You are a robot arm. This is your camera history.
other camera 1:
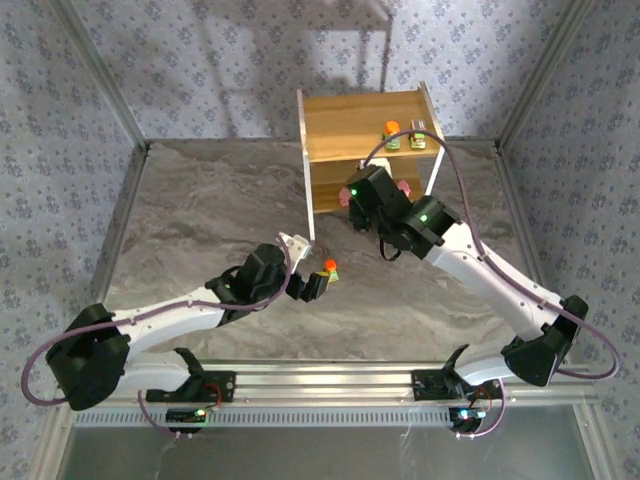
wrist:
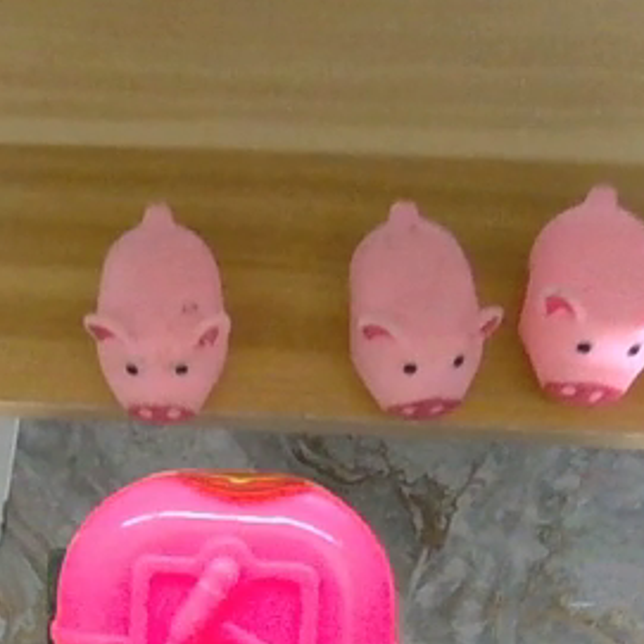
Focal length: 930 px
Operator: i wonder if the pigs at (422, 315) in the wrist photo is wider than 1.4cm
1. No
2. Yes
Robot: 2
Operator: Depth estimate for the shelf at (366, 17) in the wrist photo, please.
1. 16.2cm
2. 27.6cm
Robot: 2
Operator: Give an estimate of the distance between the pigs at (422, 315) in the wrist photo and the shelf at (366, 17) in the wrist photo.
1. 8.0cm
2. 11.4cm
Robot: 2
